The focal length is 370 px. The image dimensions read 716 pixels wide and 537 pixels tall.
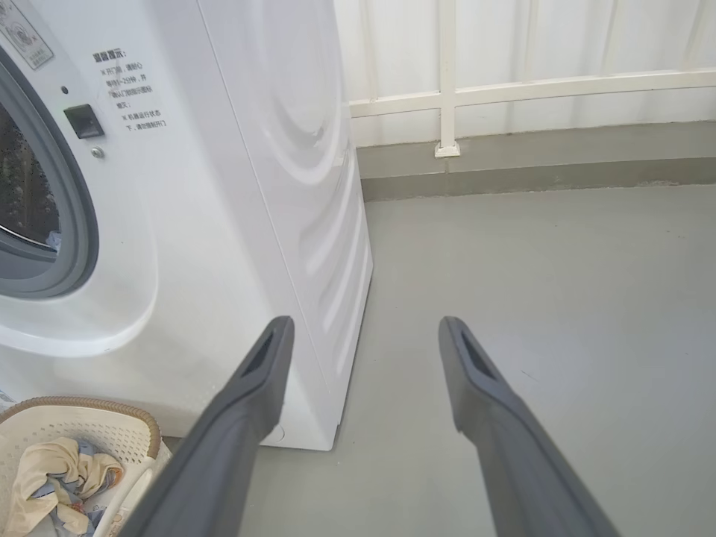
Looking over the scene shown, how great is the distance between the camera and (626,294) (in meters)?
0.64

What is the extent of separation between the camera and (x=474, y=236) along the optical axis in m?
0.84

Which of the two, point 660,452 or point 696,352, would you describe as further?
point 696,352

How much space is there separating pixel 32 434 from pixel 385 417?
0.50 meters

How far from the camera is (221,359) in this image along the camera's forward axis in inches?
15.00

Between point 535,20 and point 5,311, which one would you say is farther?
point 535,20

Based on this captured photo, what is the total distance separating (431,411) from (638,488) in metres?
0.25

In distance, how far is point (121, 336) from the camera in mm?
393

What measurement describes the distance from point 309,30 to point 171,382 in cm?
44.3

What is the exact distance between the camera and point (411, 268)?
79.1 cm

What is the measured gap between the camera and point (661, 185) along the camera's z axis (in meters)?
0.87

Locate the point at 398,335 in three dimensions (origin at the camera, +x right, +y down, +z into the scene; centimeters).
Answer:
(7.3, 11.8, 65.7)

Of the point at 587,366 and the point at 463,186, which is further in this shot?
the point at 463,186

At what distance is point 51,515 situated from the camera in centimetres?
43.8

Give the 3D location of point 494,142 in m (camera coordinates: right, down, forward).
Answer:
(0.397, -0.369, 1.068)

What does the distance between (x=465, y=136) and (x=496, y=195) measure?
0.851 ft

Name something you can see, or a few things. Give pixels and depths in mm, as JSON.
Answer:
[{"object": "white railing", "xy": [608, 79], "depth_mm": 835}, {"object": "grey floor", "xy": [594, 312], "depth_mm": 618}, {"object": "low grey kerb", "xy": [623, 159], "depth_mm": 867}]

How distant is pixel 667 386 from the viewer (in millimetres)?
497
